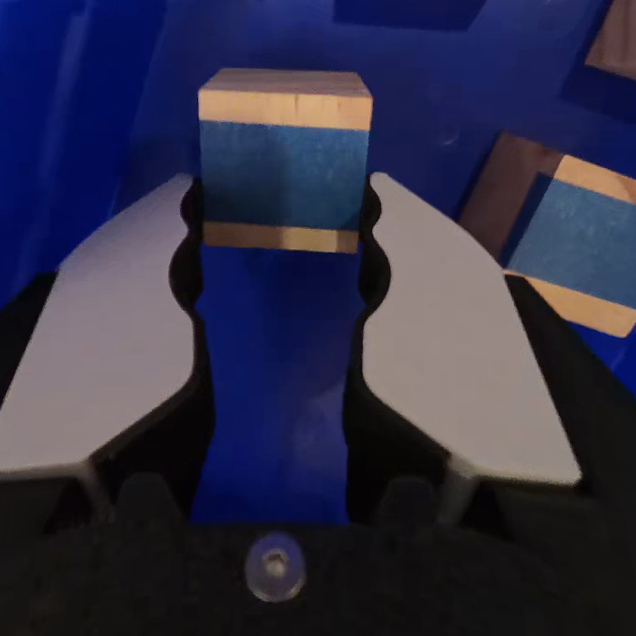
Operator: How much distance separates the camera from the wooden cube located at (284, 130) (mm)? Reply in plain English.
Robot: Looking through the camera, the wooden cube located at (284, 130) is about 105 mm away.
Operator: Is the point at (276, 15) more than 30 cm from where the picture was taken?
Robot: no
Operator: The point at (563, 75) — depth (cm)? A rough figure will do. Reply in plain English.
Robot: From the viewpoint of this photo, the point at (563, 75) is 14 cm away.
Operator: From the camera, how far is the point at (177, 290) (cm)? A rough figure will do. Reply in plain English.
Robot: The point at (177, 290) lies at roughly 10 cm from the camera.
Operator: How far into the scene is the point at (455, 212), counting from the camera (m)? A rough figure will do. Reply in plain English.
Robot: The z-distance from the camera to the point at (455, 212) is 0.16 m.
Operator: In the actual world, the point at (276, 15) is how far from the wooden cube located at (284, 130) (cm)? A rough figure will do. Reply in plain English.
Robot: The distance separating the point at (276, 15) and the wooden cube located at (284, 130) is roughly 5 cm.
